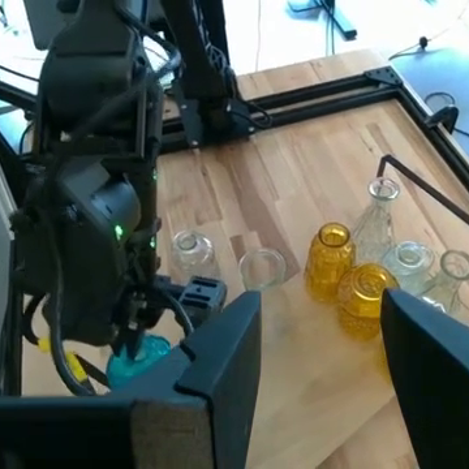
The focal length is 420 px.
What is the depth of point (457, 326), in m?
0.081
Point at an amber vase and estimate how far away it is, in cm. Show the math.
Pixel: (331, 254)
Opposite edges: (308, 255), (348, 268)
Size in pixels = √((348 − 308)² + (268 − 255)²) = 42 px
Actual size ≈ 4.9 cm
Depth = focal length × actual size ÷ size in pixels = 420 × 4.9 ÷ 42 = 49.0 cm
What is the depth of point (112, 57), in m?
0.287
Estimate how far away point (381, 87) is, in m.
0.863
